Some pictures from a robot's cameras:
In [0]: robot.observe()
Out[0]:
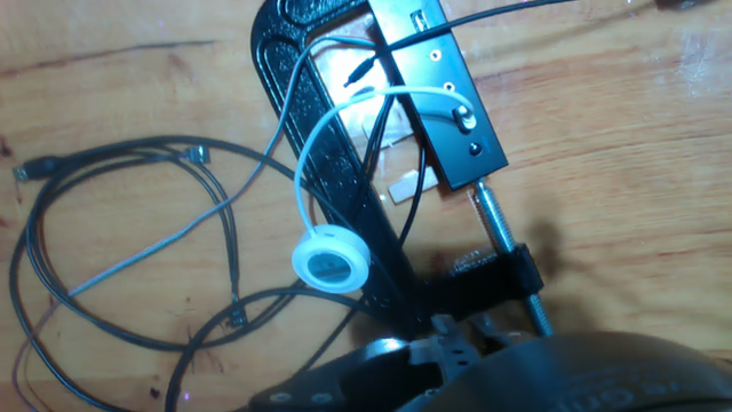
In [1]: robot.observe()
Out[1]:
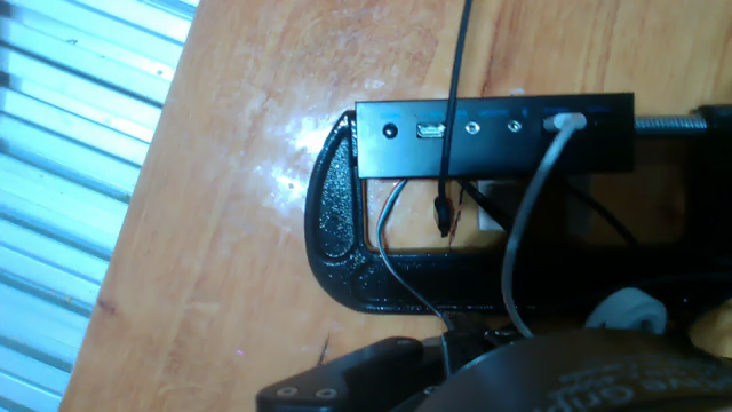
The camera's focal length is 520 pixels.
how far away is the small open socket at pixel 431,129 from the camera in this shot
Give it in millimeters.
about 278 millimetres
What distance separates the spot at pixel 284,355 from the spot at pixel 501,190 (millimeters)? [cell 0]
about 231 millimetres
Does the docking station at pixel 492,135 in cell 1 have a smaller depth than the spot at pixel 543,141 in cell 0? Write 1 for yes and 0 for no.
1
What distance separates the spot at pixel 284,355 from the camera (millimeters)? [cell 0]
about 445 millimetres
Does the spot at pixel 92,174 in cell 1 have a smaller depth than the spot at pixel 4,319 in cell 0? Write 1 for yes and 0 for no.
1
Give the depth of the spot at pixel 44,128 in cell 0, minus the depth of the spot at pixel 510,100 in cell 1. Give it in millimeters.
150 millimetres
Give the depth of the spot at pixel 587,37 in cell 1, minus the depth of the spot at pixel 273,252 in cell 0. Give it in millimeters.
-83 millimetres
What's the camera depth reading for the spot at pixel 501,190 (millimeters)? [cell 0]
about 428 millimetres
